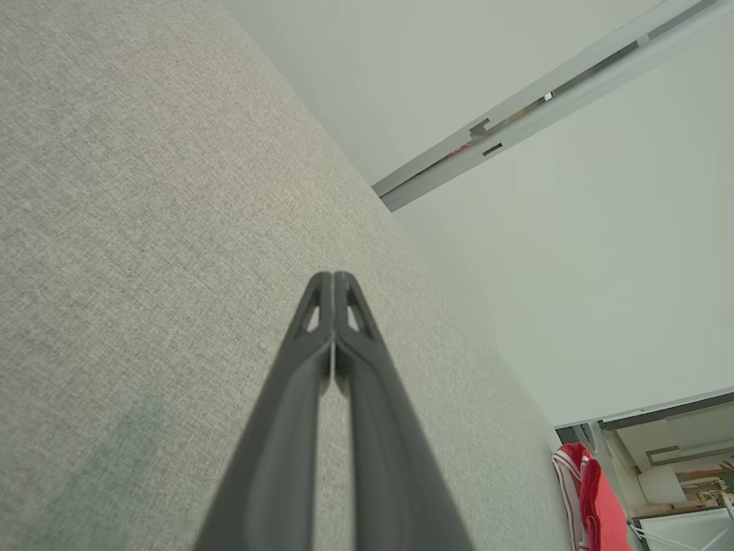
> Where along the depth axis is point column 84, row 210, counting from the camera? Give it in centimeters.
14.2 centimeters
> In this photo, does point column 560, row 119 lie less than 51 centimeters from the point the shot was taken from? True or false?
False
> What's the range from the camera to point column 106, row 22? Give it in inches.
7.6 inches
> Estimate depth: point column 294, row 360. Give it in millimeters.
70 millimeters
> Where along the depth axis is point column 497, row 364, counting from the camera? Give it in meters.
0.537 meters
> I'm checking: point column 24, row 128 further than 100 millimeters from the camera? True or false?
True
